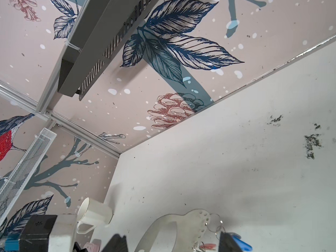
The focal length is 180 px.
[request] At what distance from the camera does the red tag at <207, 246> appear in cm?
[reply] 36.9
[request] lateral/vertical alignment correction for the red tag at <207, 246>
Report lengths in cm.
[reply] 7.7 right; 26.2 down
